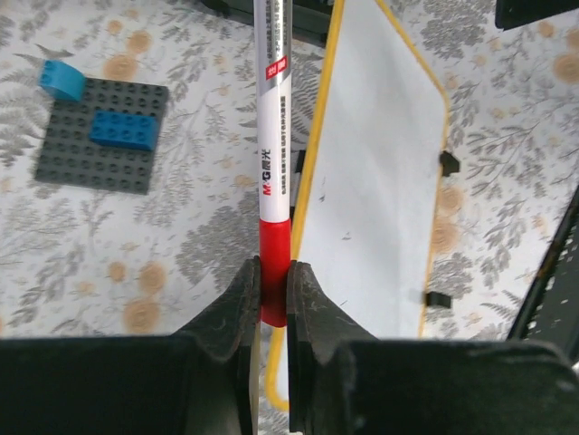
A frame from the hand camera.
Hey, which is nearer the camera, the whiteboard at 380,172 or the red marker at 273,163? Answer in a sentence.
Between the whiteboard at 380,172 and the red marker at 273,163, the one more in the foreground is the red marker.
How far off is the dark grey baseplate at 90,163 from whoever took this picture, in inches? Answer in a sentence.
From the viewpoint of this photo, the dark grey baseplate at 90,163 is 16.7 in away.
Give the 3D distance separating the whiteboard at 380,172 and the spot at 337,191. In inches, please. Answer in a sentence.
The spot at 337,191 lies at a distance from the whiteboard at 380,172 of about 2.4 in.
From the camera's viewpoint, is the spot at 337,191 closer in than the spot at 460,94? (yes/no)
yes
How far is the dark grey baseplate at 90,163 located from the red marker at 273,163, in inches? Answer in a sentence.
The distance separating the dark grey baseplate at 90,163 and the red marker at 273,163 is roughly 14.7 in.
